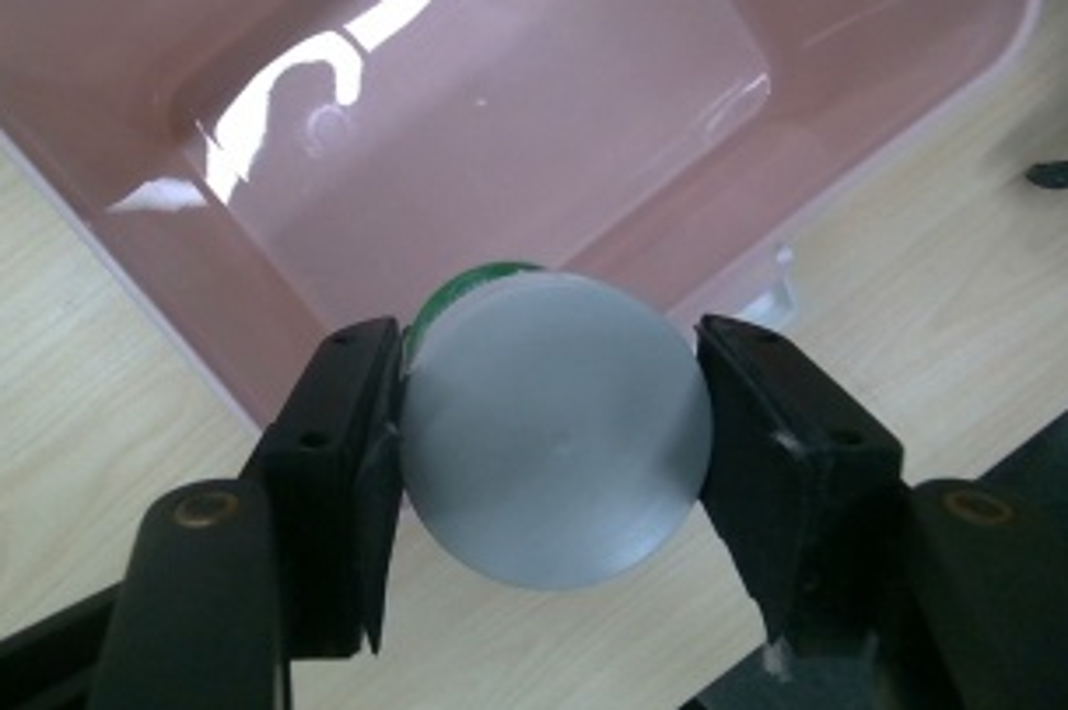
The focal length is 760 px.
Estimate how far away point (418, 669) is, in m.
0.33
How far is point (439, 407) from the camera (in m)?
0.09
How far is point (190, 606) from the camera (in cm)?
5.8
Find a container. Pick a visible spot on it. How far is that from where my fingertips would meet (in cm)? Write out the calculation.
Where the fingertips would meet: at (541, 379), depth ≈ 11.4 cm
Container: at (551, 428), depth ≈ 9.4 cm
Ahead = object depth - fingertip depth = 9.4 - 11.4 = -2.0 cm
Right of the fingertips ≈ 0.0 cm
Down from the fingertips ≈ 0.5 cm
Distance = sqrt(ahead^2 + right^2 + down^2) = sqrt((-2.0)^2 + 0.0^2 + 0.5^2) = 2.1 cm
